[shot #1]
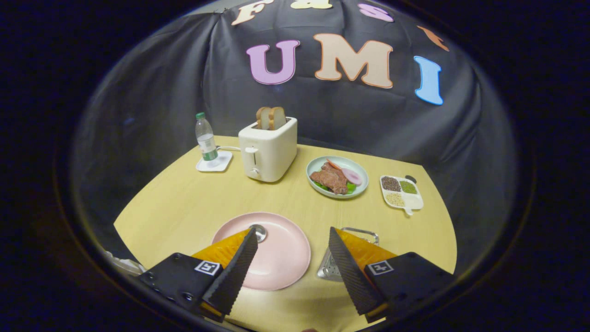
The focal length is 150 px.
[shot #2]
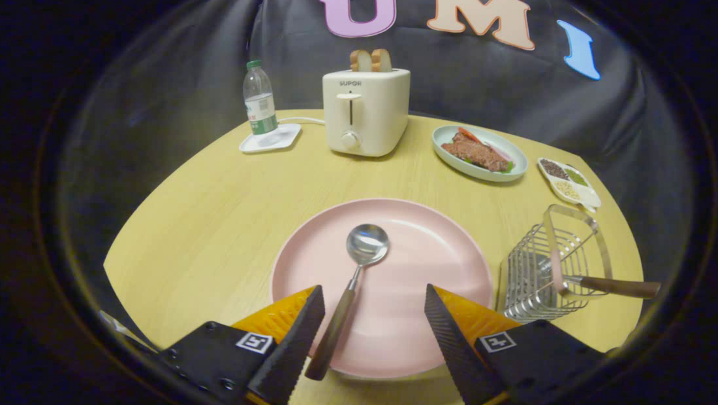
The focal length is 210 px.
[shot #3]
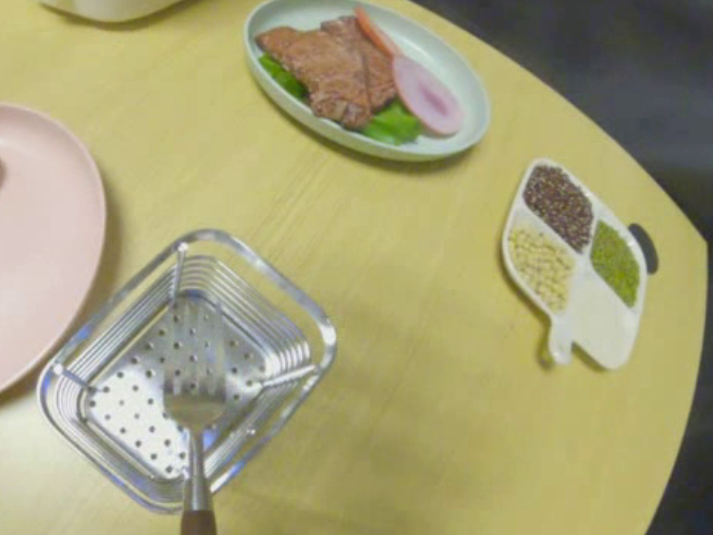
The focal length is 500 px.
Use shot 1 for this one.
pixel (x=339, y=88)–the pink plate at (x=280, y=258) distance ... 72.1 centimeters.
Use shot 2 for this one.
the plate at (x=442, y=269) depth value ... 19.9 centimeters.
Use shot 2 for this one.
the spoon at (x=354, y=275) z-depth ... 19.2 centimeters.
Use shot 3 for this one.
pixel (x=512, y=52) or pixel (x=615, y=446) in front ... Pixel (x=615, y=446).
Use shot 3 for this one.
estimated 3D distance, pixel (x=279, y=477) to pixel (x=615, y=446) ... 28.8 centimeters.
